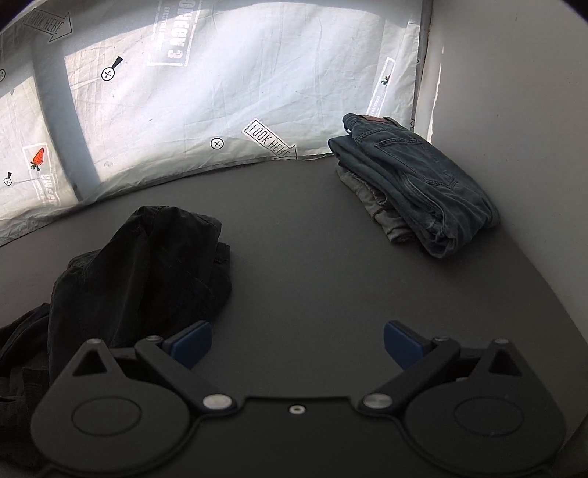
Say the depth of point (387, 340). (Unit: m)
0.123 m
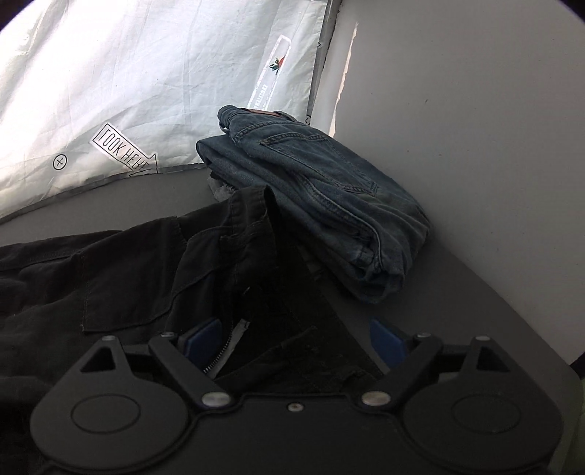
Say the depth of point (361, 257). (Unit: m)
0.260 m
